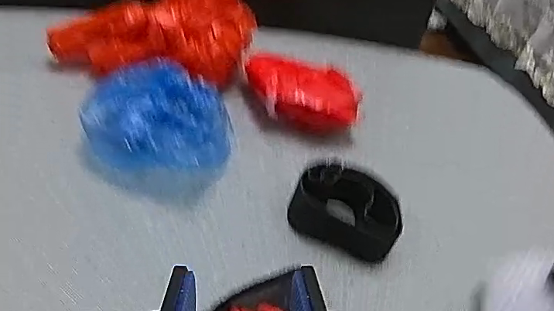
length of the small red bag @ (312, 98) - 74 mm
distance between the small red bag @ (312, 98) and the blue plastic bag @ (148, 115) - 101 mm
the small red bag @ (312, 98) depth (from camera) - 294 mm
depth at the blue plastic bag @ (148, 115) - 265 mm
